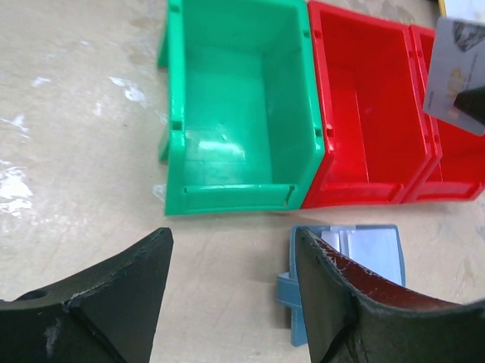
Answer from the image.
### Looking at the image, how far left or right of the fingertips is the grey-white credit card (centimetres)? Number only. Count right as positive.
16

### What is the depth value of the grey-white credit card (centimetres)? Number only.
22

